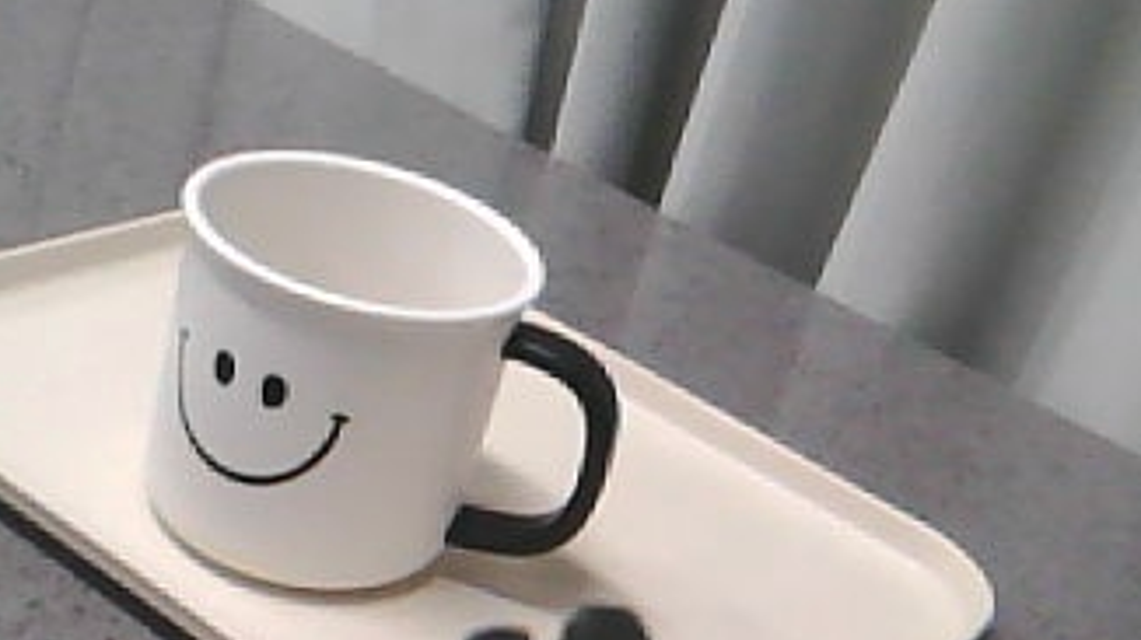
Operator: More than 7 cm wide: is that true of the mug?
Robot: Yes.
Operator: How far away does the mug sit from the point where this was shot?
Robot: Roughly 41.5 cm.
